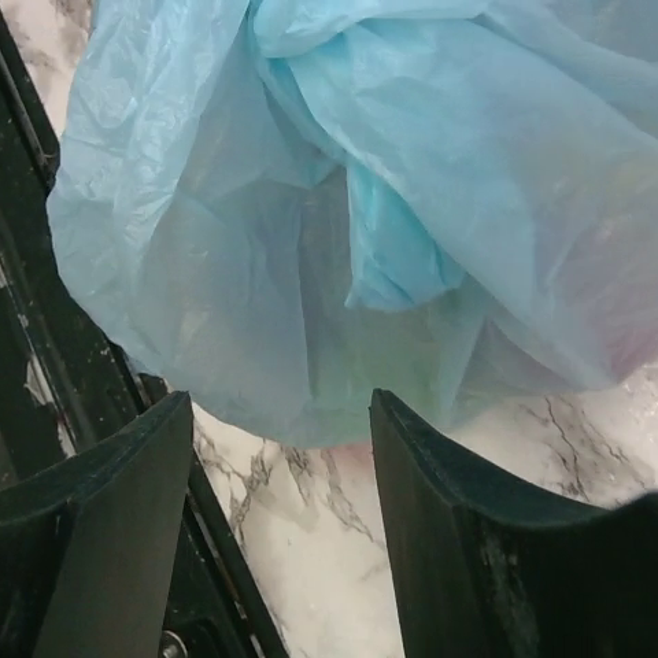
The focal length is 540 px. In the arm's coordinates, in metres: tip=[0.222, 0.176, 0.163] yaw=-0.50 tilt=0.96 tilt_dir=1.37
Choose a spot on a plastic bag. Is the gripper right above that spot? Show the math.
Plastic bag: pixel (453, 204)
Spot straight below the gripper: (401, 374)
Error right in the picture ≈ 0.048 m
Error up in the picture ≈ 0.047 m
Picture right, in the arm's axes = (cos(yaw), sin(yaw)) = (cos(-0.50), sin(-0.50)) = (0.878, -0.479)
Picture up, in the arm's axes = (-sin(yaw), cos(yaw)) = (0.479, 0.878)
Move = error right × picture right + error up × picture up = 0.048 × (0.878, -0.479) + 0.047 × (0.479, 0.878) = (0.065, 0.018) m
Target = tip + move = (0.222, 0.176) + (0.065, 0.018) = (0.287, 0.194) m
Distance to move = √(0.065² + 0.018²) = 0.067 m
Lined up (within 0.02 m)? 0.067 ≥ 0.02, so no
